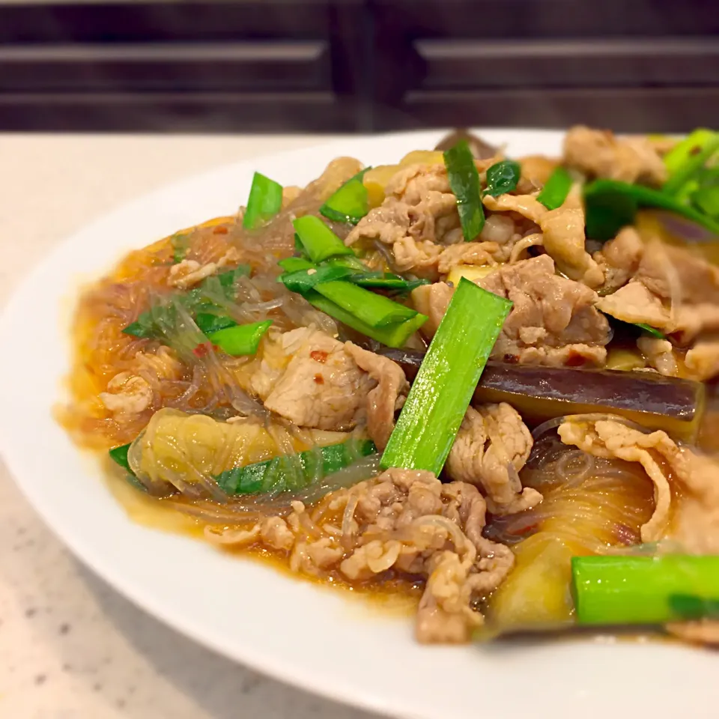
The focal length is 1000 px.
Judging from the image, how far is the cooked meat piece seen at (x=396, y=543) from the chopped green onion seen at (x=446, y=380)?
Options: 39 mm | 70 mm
39 mm
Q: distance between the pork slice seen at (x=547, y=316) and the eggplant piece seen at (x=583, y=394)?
24 mm
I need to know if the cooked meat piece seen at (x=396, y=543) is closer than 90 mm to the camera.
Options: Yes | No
No
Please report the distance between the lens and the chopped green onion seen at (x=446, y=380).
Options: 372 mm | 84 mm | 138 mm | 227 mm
227 mm
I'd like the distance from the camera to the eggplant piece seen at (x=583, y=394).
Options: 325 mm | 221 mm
221 mm
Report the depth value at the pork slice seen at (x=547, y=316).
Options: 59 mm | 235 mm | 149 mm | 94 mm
235 mm
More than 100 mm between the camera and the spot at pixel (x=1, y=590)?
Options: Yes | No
Yes
